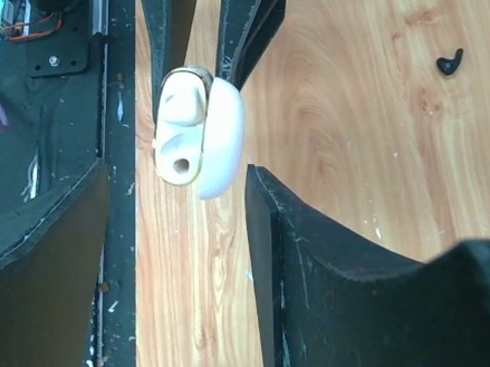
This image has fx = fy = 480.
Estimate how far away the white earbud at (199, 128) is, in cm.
21.0
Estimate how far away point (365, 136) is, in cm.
43.0
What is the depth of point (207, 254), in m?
0.421
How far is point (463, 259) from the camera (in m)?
0.034
